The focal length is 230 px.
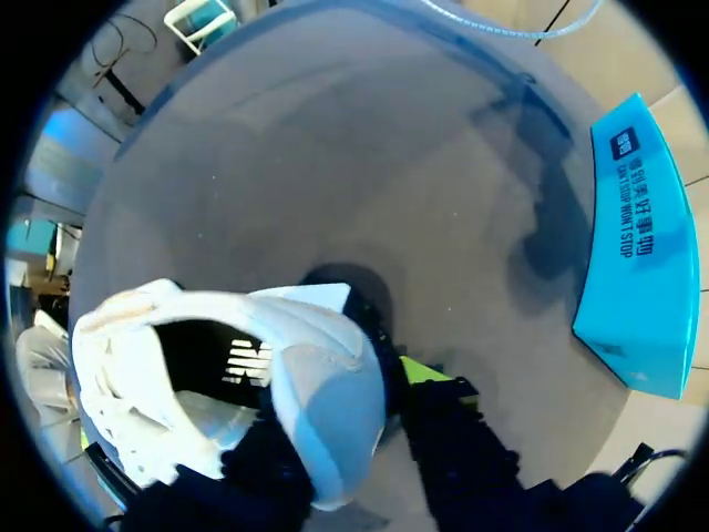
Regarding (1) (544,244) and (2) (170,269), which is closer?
(2) (170,269)

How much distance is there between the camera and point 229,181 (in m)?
0.158

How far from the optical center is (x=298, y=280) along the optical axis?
15.5 centimetres

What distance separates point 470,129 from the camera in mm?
175

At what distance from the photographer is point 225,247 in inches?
6.03

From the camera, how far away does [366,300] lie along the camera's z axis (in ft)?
0.513

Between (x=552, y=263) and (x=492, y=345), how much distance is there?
99 mm

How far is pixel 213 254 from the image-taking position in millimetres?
152

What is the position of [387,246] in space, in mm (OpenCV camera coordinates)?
(11, -18, 161)

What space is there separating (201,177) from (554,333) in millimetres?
355

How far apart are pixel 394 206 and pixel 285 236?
0.267ft

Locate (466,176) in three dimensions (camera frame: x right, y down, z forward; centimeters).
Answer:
(8.0, -7.9, 17.0)

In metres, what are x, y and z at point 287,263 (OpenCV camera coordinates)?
(-0.058, -0.007, 0.155)

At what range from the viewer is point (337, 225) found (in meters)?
0.160

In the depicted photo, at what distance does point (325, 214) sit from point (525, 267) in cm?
16.8

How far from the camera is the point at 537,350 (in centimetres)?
16.2

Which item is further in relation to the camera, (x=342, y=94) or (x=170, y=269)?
(x=342, y=94)

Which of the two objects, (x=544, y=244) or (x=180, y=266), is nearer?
(x=180, y=266)

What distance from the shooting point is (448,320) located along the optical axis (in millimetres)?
159

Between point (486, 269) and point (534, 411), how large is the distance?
0.516 feet

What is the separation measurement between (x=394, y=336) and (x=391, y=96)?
0.209 meters
